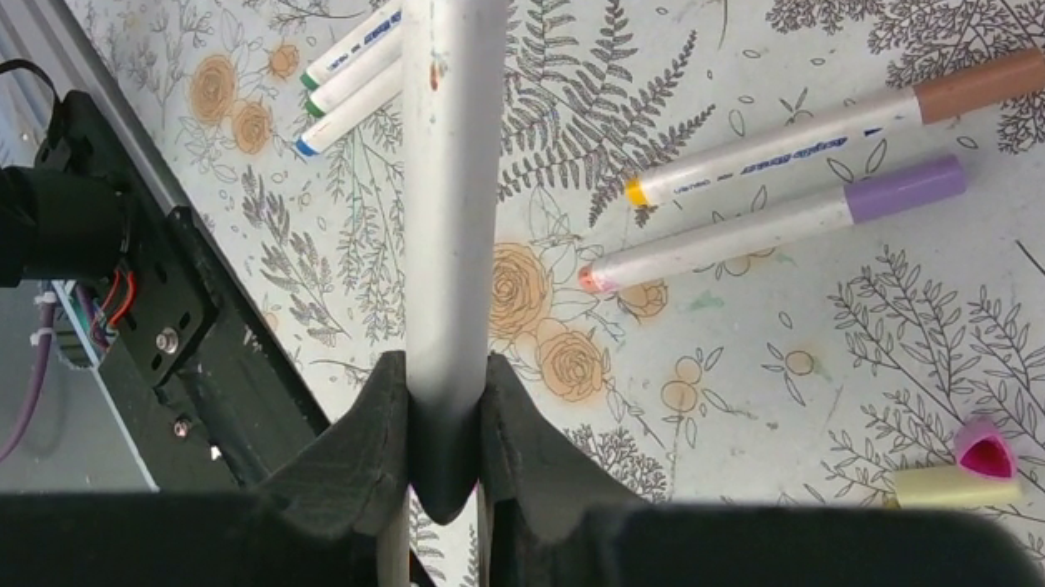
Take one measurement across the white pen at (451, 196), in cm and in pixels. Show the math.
Physical size ≈ 1.3 cm
Opposite edges: (402, 197), (496, 196)
Apparent size = √((496 - 402)² + (197 - 196)²) = 94 px
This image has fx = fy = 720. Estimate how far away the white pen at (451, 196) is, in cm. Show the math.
Depth = focal length · physical size / apparent size = 720 · 1.3 / 94 = 10.0 cm
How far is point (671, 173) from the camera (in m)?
0.250
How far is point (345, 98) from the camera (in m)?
0.334
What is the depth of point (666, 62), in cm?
26.2
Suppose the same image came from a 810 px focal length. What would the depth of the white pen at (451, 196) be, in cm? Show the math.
Depth = focal length · physical size / apparent size = 810 · 1.3 / 94 = 11.2 cm
